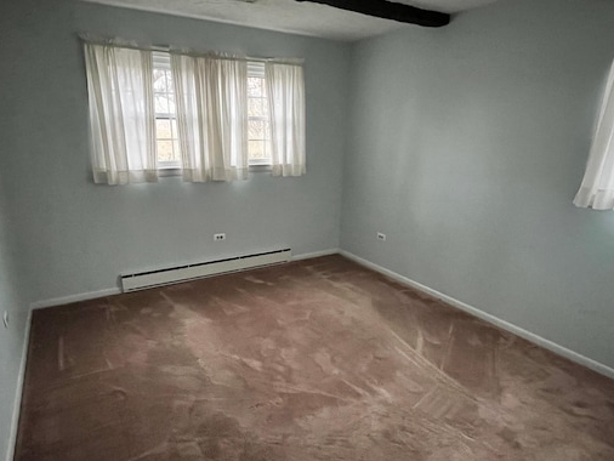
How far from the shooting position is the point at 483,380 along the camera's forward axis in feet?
8.27

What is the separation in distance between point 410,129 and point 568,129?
4.83 feet

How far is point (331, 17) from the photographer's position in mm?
3540

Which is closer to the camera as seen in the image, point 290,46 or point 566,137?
point 566,137

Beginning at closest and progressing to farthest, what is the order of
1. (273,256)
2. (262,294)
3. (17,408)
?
(17,408), (262,294), (273,256)

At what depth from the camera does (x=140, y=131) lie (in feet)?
11.3

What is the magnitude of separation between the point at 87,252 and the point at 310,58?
3.18 metres

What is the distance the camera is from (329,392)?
233 cm

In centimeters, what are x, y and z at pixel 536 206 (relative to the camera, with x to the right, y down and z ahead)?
(181, -18, 299)

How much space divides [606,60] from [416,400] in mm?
2530

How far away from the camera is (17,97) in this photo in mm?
2965

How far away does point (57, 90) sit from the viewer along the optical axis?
311cm

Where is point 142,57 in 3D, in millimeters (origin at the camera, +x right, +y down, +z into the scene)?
(-1480, -1540, 3341)

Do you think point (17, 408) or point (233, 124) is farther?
point (233, 124)

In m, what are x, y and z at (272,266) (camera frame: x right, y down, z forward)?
(-0.44, 0.46, 4.56)

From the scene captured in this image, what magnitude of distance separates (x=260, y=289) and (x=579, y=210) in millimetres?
2827

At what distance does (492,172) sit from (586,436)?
2047 mm

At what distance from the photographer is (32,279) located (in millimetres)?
3225

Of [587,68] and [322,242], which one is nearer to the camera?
[587,68]

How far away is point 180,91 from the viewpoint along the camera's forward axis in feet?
11.7

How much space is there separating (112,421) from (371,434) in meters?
1.49

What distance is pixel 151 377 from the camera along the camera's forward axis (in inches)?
94.9

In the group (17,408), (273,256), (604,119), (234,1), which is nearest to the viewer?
(17,408)
